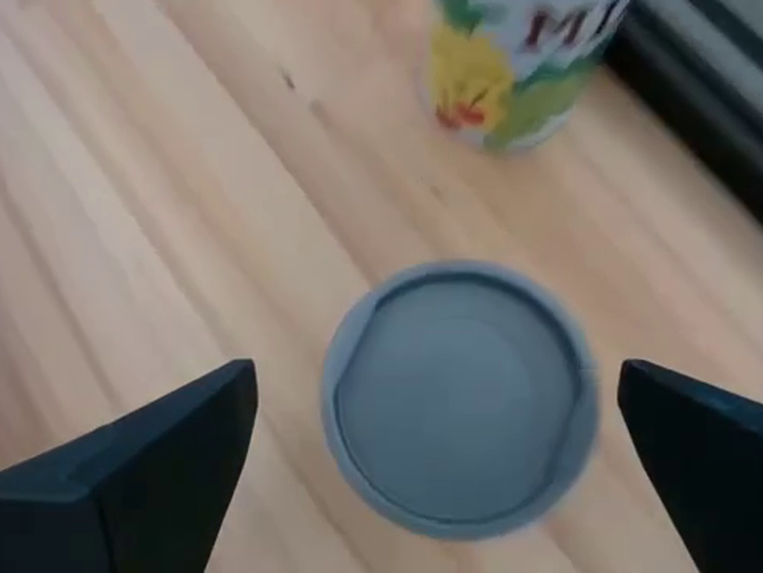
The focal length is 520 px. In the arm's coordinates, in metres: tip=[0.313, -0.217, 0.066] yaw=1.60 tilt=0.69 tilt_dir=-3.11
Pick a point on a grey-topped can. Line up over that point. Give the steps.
Grey-topped can: at (460, 395)
Spot straight below the gripper: (439, 393)
Offset right in the image ≈ 0.006 m
Offset up in the image ≈ 0.000 m
Image right, in the arm's axes = (cos(yaw), sin(yaw)) = (cos(1.60), sin(1.60)) = (-0.029, 1.000)
Image up, in the arm's axes = (-sin(yaw), cos(yaw)) = (-1.000, -0.029)
Move = offset right × image right + offset up × image up = 0.006 × (-0.029, 1.000) + 0.000 × (-1.000, -0.029) = (0.000, 0.006) m
Target = tip + move = (0.313, -0.217) + (0.000, 0.006) = (0.313, -0.211) m
Length of the move = √(0.000² + 0.006²) = 0.006 m
Lined up to begin with (within 0.02 m)? 0.006 < 0.02, so yes
